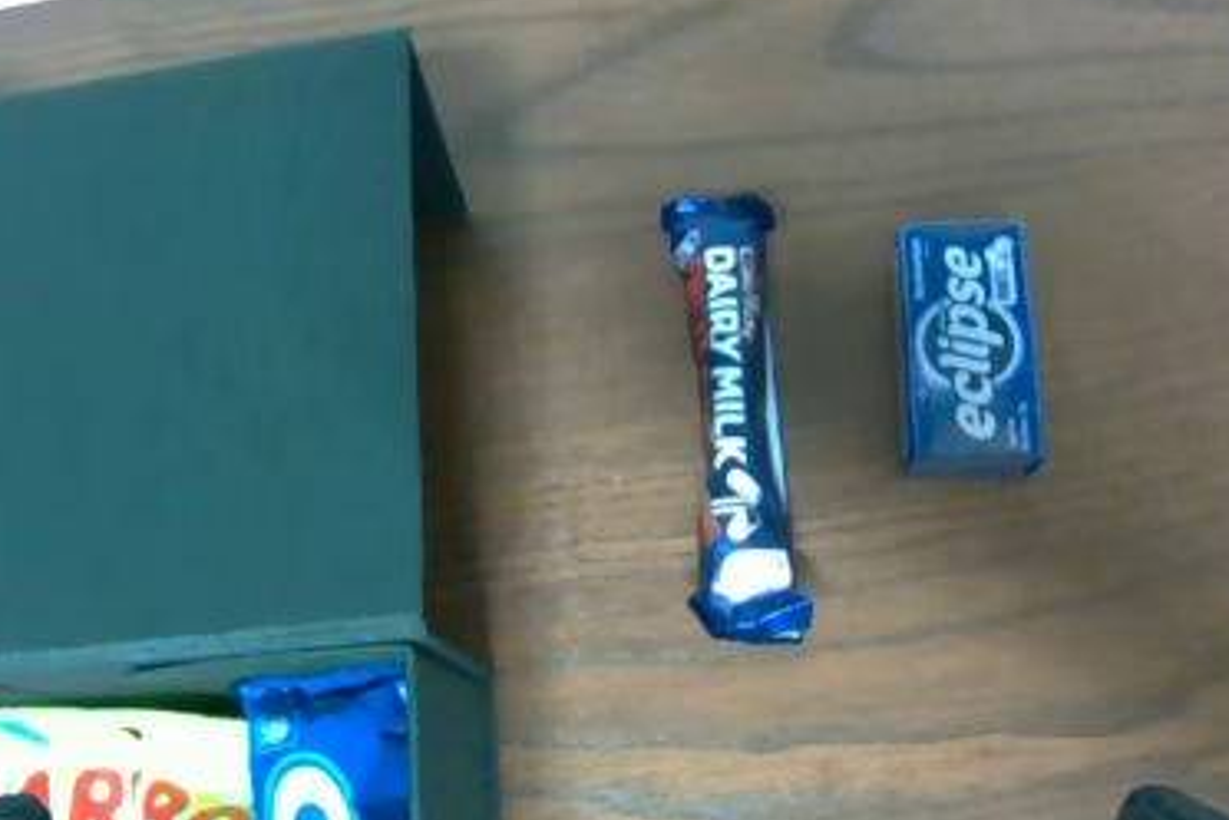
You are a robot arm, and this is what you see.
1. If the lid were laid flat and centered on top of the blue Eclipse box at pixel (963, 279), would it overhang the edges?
Yes.
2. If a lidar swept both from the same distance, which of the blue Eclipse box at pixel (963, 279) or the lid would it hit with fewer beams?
The blue Eclipse box.
